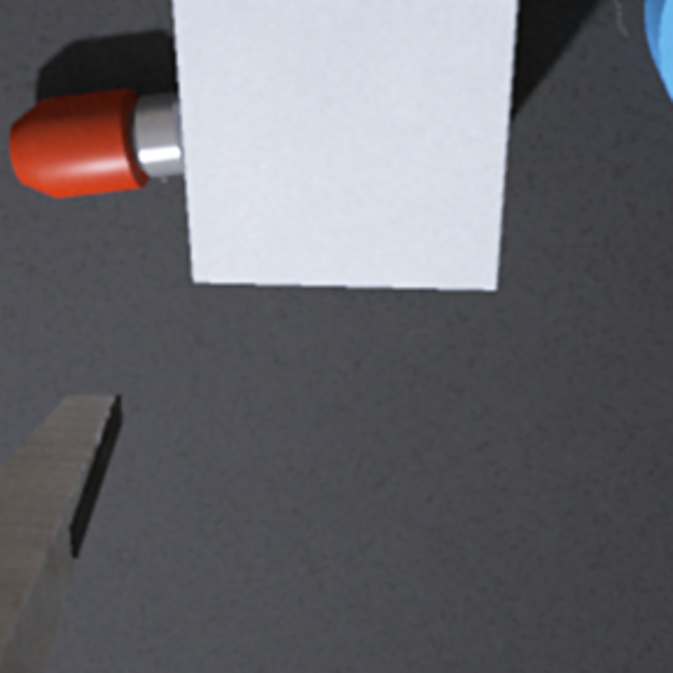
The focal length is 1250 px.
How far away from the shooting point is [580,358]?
1.059 ft

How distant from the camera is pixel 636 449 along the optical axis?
13.32 inches

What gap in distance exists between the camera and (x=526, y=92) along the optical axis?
0.28 metres

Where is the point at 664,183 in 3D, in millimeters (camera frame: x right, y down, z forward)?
(78, -36, 294)

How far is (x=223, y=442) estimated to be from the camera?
13.56 inches

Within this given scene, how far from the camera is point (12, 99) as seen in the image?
29.1 cm

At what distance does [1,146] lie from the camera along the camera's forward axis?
29.8 centimetres

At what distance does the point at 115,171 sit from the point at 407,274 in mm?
75

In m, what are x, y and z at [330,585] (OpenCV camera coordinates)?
(-0.002, 0.073, 0.372)

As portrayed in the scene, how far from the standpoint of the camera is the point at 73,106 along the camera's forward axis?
0.28 m

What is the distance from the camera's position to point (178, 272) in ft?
1.03
